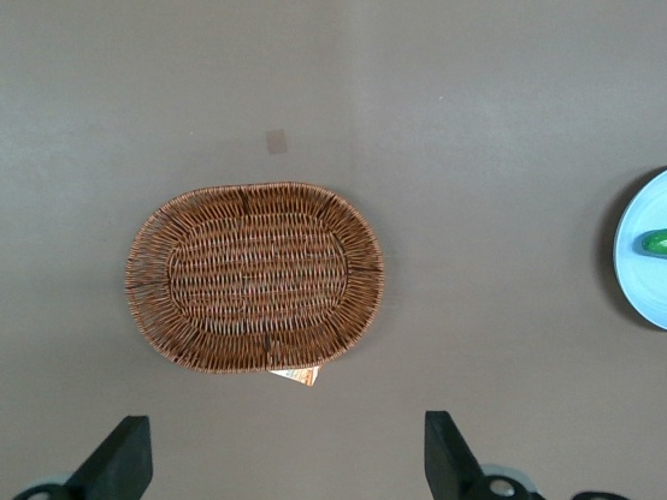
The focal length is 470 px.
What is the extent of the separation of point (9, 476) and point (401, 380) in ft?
1.74

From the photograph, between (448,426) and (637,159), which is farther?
(637,159)

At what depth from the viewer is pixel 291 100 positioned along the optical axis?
21.88 inches

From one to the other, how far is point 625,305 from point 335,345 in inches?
14.95

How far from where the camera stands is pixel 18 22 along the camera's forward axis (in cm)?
52.6

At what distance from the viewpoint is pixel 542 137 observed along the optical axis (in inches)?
22.73

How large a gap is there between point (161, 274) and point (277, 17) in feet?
1.10

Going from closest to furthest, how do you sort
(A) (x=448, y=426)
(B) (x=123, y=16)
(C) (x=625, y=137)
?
(A) (x=448, y=426) < (B) (x=123, y=16) < (C) (x=625, y=137)

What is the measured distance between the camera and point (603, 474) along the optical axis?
641 millimetres

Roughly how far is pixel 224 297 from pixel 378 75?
32.7 cm

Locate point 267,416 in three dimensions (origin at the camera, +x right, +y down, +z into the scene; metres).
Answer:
(-0.085, 0.216, 0.602)

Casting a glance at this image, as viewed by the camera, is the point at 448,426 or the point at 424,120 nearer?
the point at 448,426

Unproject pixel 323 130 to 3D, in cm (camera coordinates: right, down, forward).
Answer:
(-1.3, -14.4, 56.2)

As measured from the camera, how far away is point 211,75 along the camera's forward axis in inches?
21.51

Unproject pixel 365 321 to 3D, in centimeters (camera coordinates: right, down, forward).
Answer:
(3.7, 8.5, 55.6)

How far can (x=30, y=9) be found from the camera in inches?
20.66

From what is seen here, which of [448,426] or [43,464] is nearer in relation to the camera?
[448,426]

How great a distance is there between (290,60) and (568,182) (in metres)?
0.37

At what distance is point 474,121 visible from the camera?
571 millimetres

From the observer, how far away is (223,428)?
0.60m

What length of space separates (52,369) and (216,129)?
1.206ft

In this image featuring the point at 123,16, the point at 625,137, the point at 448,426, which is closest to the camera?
the point at 448,426

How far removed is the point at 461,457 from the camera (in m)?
0.11
